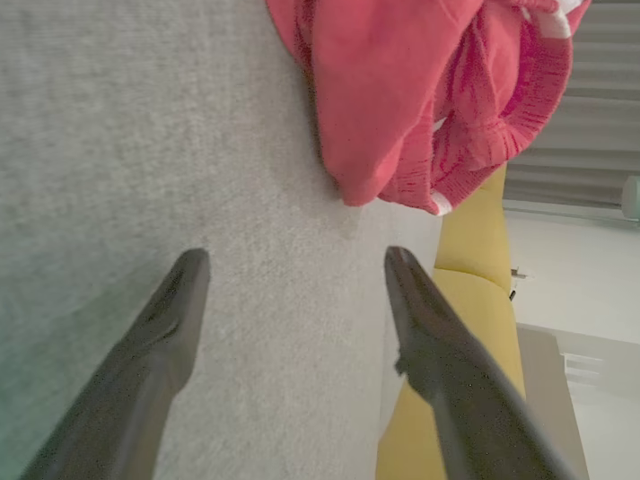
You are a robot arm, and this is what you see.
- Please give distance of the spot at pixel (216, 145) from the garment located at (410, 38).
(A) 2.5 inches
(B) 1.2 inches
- (A)
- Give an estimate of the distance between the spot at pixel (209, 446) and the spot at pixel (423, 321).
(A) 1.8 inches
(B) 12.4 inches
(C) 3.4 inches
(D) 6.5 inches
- (C)
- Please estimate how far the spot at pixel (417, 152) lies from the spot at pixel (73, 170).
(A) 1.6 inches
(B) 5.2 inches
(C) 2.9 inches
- (B)
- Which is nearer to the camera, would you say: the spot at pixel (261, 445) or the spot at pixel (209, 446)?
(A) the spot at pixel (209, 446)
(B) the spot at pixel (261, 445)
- (A)
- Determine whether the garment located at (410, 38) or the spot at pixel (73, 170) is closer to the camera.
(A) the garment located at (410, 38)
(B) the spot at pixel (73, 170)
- (B)
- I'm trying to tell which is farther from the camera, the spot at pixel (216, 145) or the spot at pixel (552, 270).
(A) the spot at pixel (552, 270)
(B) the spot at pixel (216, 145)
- (A)
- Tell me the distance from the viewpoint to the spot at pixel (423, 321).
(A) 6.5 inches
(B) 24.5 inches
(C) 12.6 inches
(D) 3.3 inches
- (D)
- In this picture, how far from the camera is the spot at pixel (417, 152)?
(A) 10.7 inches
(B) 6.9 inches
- (B)
